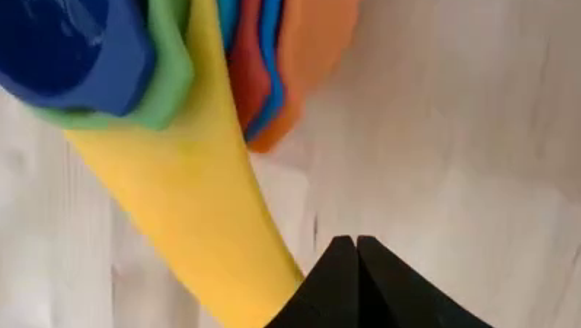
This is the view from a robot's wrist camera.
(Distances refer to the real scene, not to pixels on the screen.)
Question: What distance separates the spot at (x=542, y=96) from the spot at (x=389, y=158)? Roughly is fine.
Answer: 46 mm

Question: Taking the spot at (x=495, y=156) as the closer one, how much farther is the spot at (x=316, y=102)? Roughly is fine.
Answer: 21 mm

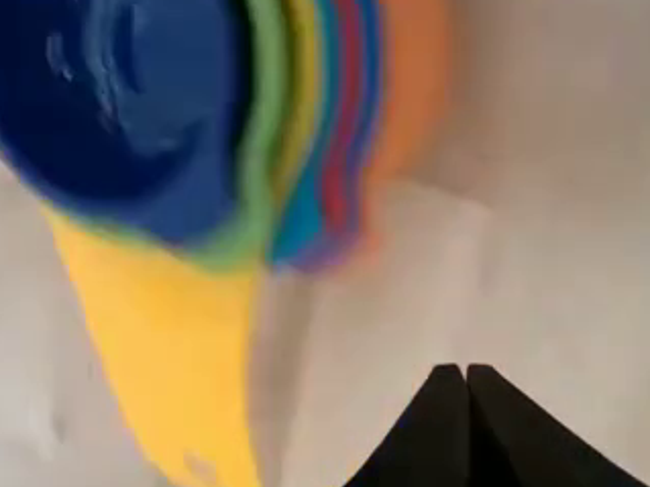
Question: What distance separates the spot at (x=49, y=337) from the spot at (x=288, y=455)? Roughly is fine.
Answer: 96 mm

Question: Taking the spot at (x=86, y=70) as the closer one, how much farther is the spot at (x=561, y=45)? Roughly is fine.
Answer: 30 mm

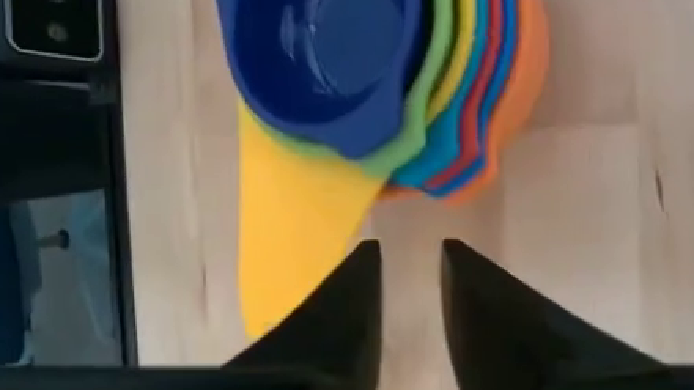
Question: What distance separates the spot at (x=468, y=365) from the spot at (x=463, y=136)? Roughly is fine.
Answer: 49 mm

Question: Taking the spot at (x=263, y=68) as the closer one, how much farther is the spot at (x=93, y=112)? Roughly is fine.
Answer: 149 mm

